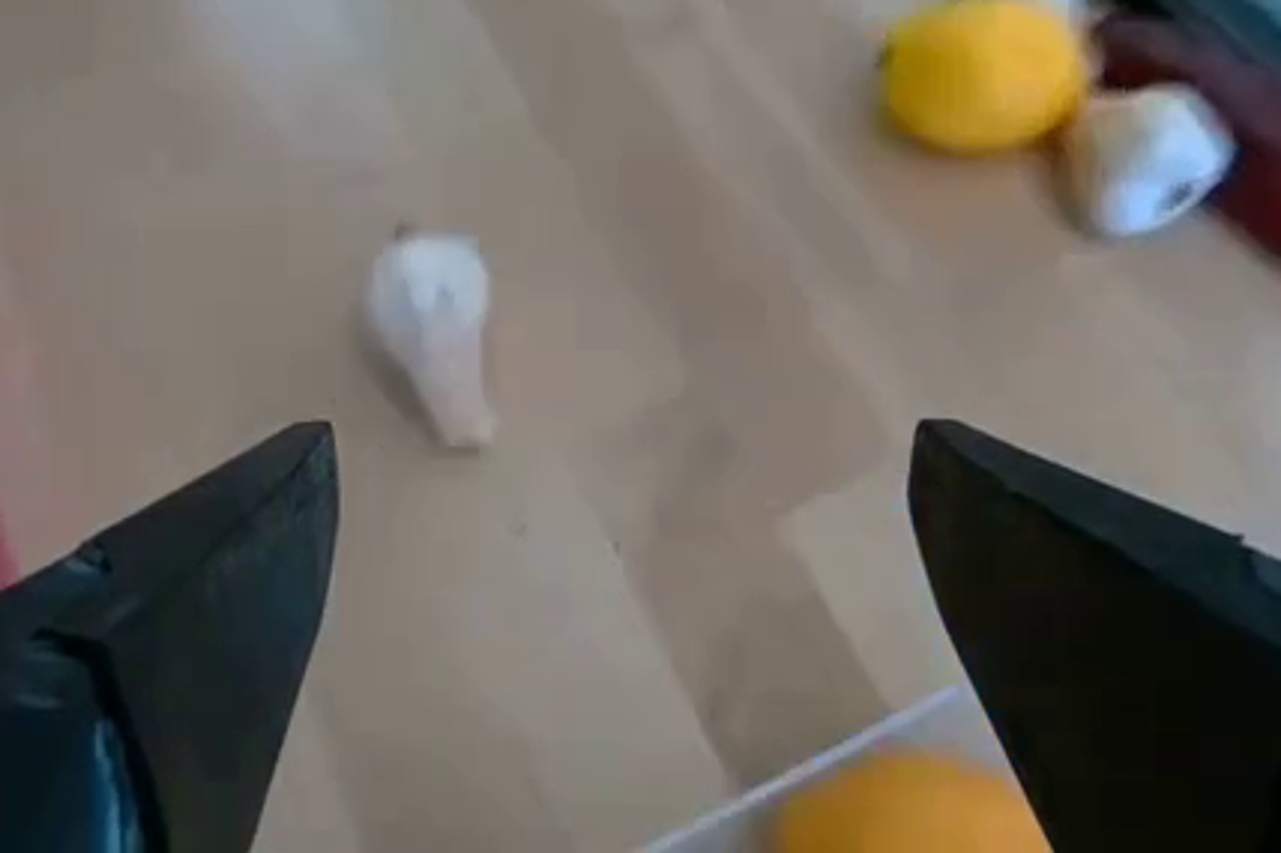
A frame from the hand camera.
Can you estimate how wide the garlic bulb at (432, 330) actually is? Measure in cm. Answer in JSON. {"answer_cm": 3.2}
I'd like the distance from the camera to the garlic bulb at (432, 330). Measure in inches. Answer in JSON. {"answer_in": 11.2}
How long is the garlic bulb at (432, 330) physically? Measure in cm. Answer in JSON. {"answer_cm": 5.9}
